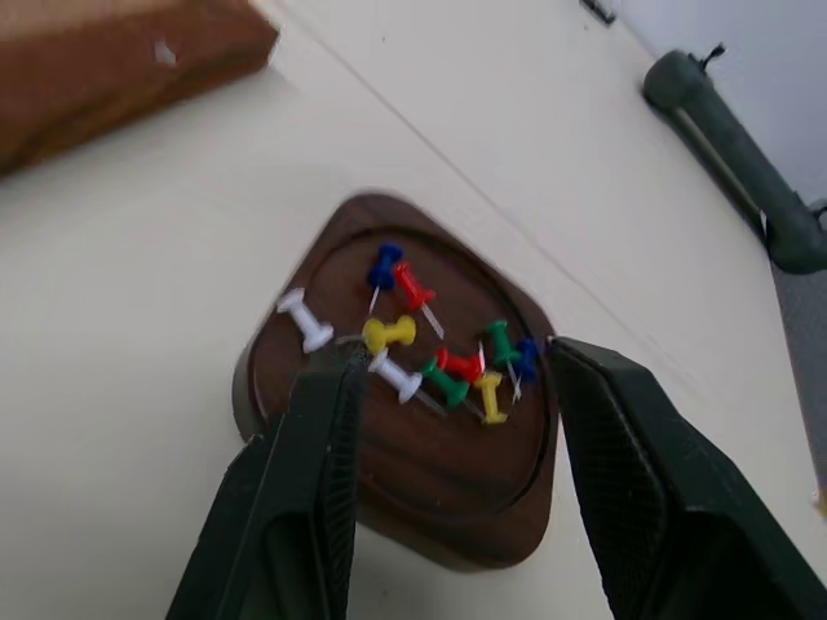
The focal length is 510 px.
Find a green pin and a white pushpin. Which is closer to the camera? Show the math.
Green pin: at (455, 390), depth ≈ 15.7 cm
White pushpin: at (317, 332), depth ≈ 13.6 cm
Compare the depths: 13.6 < 15.7
Answer: white pushpin
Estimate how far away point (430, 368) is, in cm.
15.7
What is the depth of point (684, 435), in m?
0.07
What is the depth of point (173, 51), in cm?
14.5
